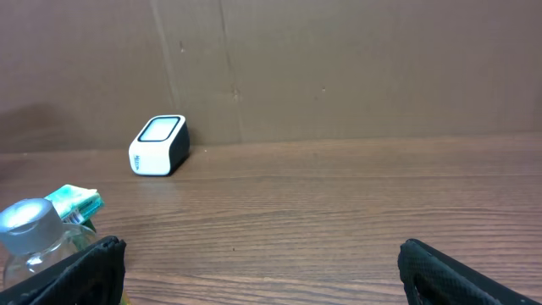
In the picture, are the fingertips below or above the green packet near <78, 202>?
below
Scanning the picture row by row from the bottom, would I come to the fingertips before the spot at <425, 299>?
no
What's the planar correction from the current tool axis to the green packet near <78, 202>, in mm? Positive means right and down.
(-198, 94)
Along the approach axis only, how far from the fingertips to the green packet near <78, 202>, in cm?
16.1
